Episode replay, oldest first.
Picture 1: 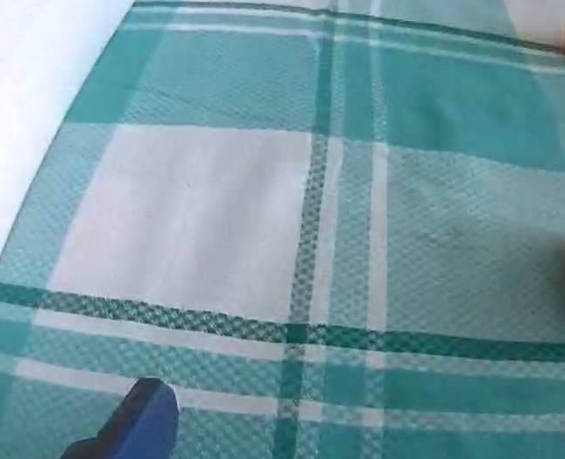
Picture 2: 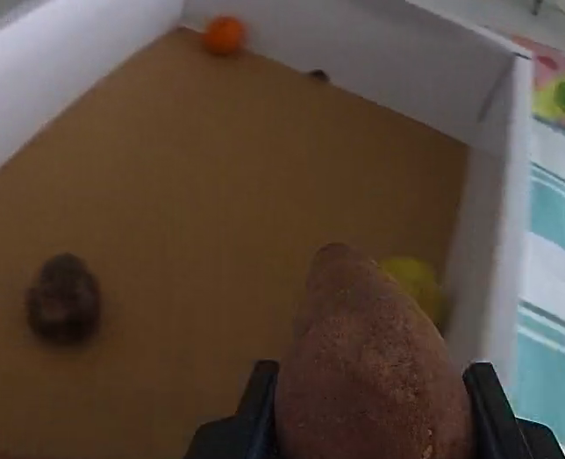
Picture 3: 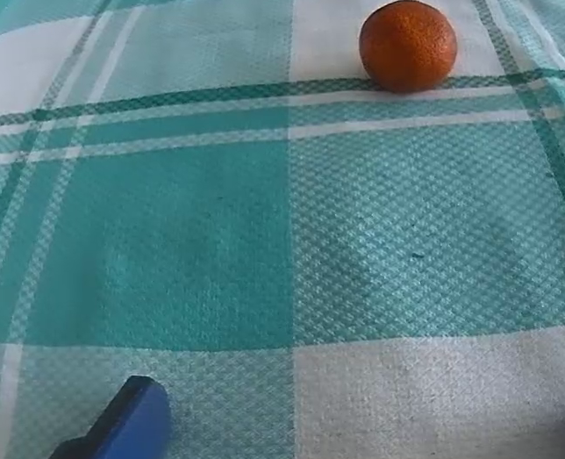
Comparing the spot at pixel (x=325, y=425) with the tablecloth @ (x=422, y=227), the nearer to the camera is the spot at pixel (x=325, y=425).
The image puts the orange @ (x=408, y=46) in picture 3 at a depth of 0.160 metres.
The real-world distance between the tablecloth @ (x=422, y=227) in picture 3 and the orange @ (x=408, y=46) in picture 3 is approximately 0.060 metres.
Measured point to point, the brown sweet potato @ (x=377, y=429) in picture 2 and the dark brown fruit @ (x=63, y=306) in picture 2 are 0.205 metres apart.
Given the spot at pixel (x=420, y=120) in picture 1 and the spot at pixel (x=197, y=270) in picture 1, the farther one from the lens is the spot at pixel (x=420, y=120) in picture 1.
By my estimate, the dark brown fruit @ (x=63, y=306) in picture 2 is 0.251 metres from the camera.
